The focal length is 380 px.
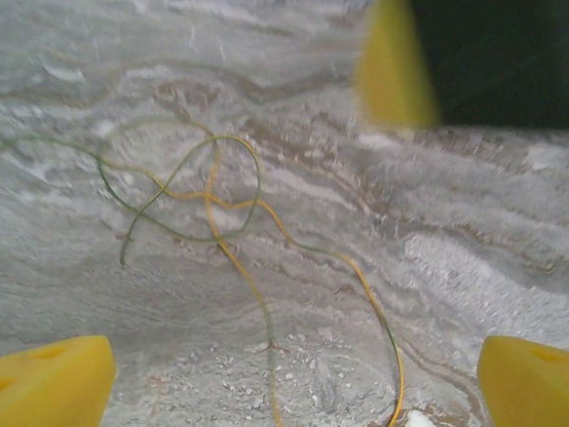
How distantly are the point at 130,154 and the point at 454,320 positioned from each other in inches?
10.14

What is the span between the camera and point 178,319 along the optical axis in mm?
227

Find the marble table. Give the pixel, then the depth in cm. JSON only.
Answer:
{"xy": [499, 233], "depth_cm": 30.6}

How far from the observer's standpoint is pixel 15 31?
319mm

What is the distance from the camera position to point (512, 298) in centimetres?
27.7

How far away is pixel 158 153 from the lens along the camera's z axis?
0.932 ft

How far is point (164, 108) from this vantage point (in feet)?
1.006

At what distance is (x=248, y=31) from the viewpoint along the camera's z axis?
1.238 ft

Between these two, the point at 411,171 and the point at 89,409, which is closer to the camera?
the point at 89,409

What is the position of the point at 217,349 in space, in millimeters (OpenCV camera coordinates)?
(-39, 79, 222)

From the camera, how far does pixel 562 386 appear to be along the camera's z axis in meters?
0.065

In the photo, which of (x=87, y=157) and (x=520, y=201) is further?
(x=520, y=201)

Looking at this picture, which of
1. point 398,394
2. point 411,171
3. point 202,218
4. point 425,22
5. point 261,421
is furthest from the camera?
point 411,171

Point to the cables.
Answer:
[209, 189]

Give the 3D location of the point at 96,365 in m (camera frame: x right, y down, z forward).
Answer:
(-0.043, 0.035, 0.088)

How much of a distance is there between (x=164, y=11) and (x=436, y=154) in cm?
29.2

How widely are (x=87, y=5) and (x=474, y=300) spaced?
41.7 centimetres

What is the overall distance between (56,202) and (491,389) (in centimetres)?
26.0

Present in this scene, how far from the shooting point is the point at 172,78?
0.326 metres
